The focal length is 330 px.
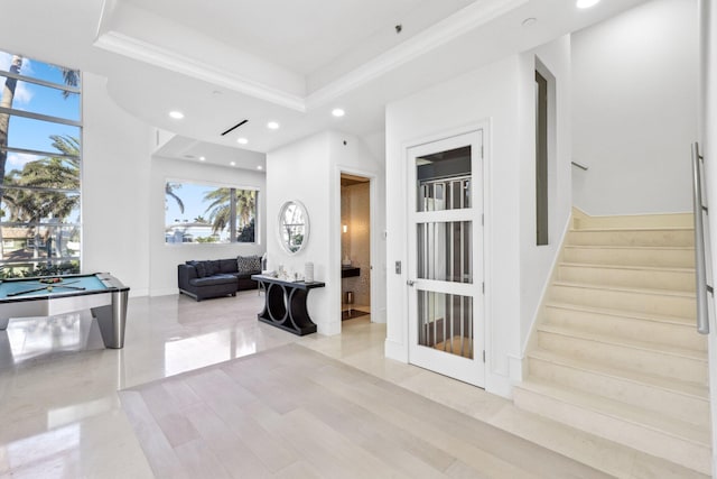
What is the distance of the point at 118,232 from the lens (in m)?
7.47

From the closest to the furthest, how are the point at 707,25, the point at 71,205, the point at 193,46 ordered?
the point at 707,25
the point at 193,46
the point at 71,205

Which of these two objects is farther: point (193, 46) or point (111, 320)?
point (111, 320)

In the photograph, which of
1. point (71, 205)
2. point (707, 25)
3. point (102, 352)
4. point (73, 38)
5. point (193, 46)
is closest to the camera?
point (707, 25)

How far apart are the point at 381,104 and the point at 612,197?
3801mm

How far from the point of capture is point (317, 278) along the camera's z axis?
16.1 ft

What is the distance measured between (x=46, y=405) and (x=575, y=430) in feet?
13.6

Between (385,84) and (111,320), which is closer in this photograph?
(385,84)

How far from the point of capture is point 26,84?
662 cm

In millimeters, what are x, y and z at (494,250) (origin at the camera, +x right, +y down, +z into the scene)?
(1212, 100, 2951)

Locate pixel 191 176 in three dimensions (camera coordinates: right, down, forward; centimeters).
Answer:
(-424, -159, 838)

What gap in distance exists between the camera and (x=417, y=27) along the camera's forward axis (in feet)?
9.29

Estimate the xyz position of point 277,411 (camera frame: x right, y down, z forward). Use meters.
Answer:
(-0.65, 1.37, 2.64)

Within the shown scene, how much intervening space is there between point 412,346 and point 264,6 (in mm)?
3529

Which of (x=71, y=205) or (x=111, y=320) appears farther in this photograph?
(x=71, y=205)

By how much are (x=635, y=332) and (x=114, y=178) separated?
9.31m

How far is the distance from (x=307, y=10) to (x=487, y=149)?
2.00m

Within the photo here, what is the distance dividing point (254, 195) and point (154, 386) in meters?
7.13

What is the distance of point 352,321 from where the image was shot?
5449 mm

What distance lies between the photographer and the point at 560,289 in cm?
334

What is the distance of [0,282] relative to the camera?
182 inches

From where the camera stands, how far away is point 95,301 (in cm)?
381

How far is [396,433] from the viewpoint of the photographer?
2.32 m
